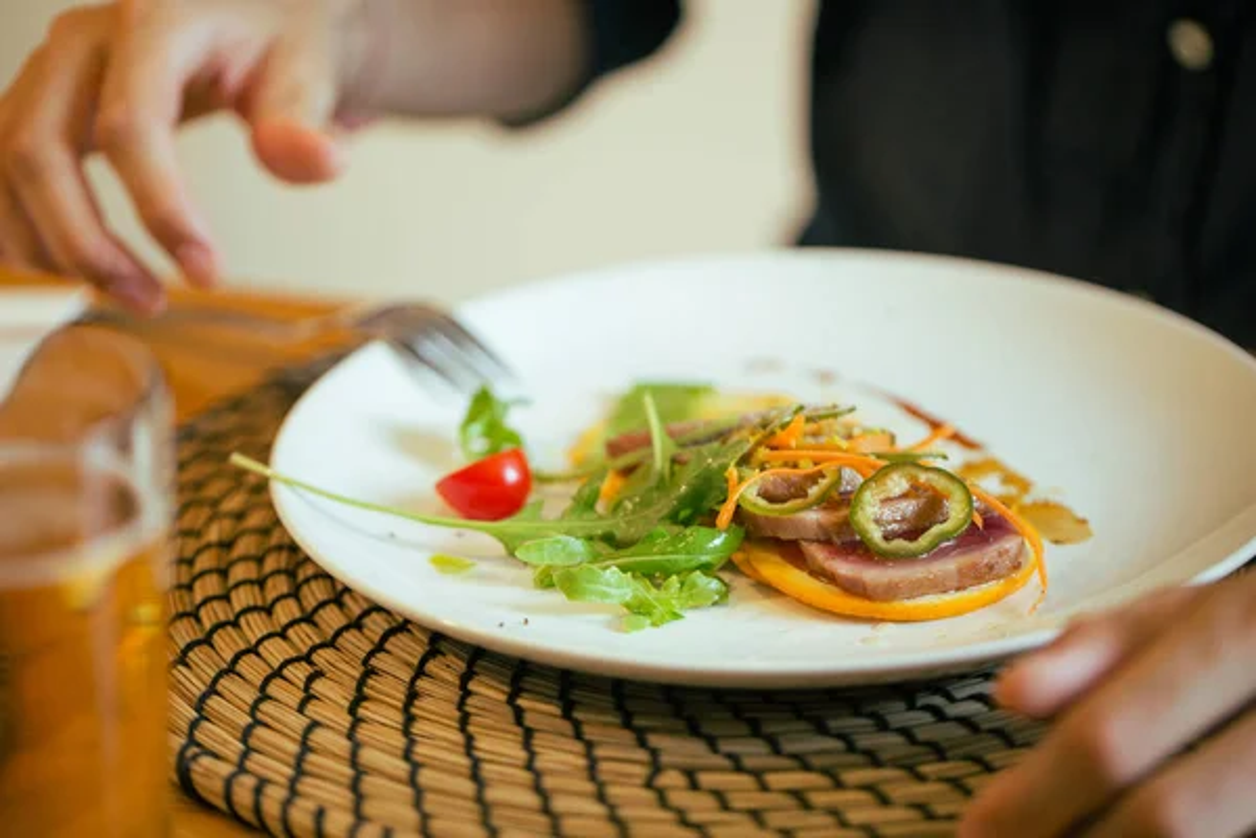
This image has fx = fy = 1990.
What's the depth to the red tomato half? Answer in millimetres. 502 millimeters
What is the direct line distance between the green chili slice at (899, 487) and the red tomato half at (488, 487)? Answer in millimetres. 109 millimeters
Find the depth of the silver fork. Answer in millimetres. 604 millimeters
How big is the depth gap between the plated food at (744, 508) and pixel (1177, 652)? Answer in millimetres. 110 millimeters
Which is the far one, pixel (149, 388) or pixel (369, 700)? pixel (369, 700)
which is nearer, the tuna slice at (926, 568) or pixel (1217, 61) the tuna slice at (926, 568)
